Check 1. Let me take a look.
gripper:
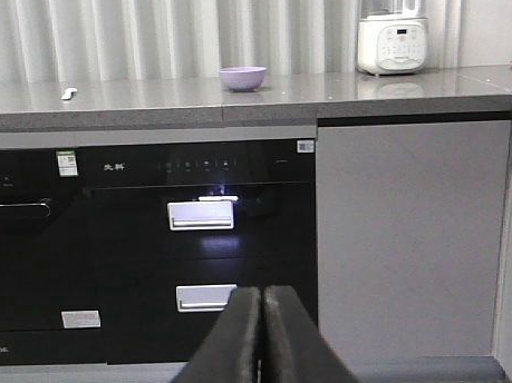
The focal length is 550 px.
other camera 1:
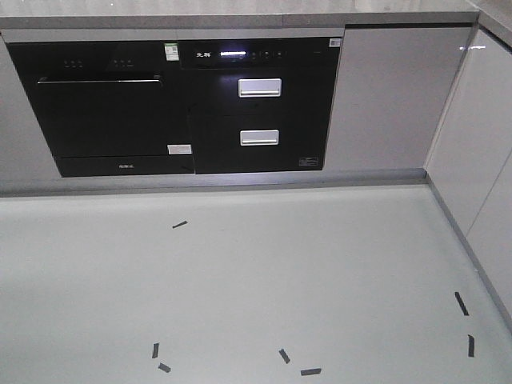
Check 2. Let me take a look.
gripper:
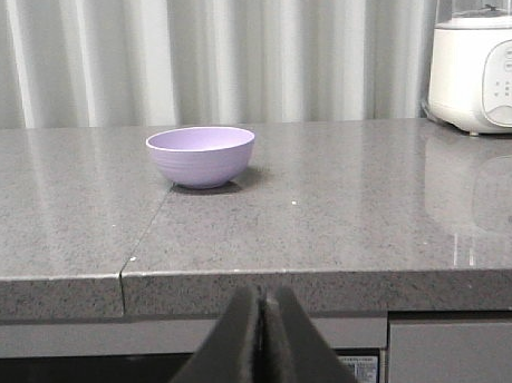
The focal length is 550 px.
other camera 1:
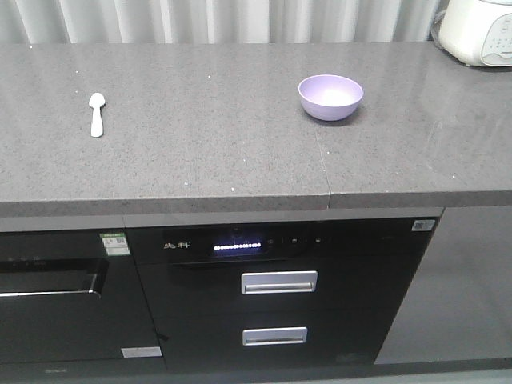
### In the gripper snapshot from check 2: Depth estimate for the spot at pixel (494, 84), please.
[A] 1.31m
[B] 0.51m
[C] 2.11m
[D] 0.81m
D

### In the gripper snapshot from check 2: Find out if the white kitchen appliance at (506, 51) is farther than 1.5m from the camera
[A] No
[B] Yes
A

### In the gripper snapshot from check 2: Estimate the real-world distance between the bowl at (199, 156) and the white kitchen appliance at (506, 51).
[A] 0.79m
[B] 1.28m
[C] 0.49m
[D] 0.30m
C

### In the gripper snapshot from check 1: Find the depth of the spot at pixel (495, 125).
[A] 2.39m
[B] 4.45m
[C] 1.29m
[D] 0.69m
C

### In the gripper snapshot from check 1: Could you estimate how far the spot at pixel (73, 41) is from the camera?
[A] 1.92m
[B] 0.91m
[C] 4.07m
A

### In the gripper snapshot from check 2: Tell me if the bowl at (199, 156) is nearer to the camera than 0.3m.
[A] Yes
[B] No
B

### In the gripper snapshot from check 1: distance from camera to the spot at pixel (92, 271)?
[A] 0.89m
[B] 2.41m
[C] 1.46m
C

